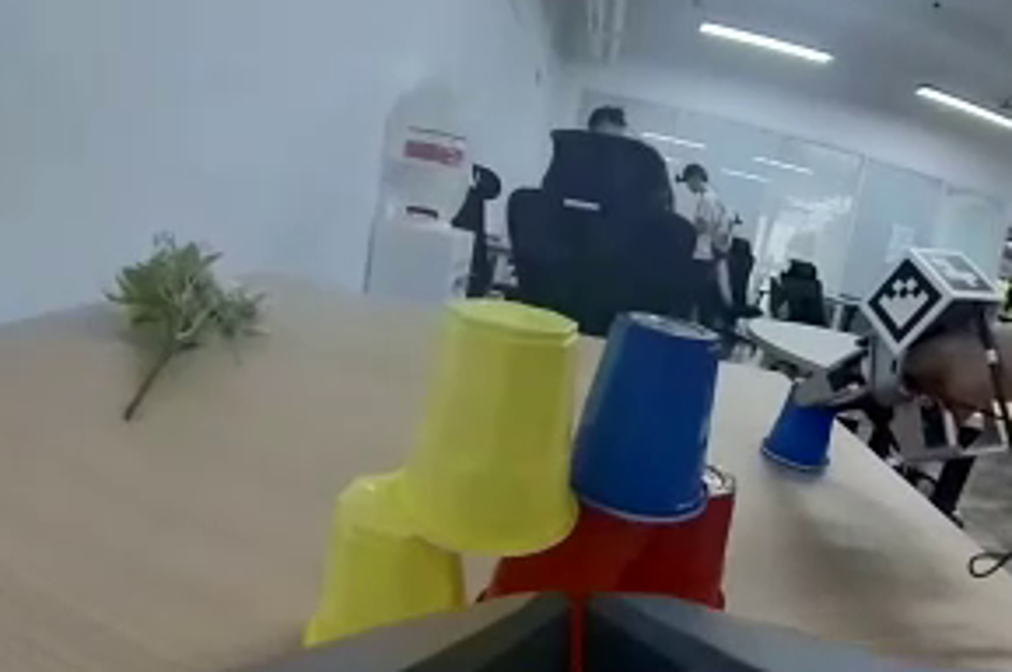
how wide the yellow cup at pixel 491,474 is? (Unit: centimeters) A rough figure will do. 5 cm
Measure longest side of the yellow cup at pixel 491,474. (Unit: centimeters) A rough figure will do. 8 cm
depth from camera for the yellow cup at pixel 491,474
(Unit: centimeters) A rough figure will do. 16 cm
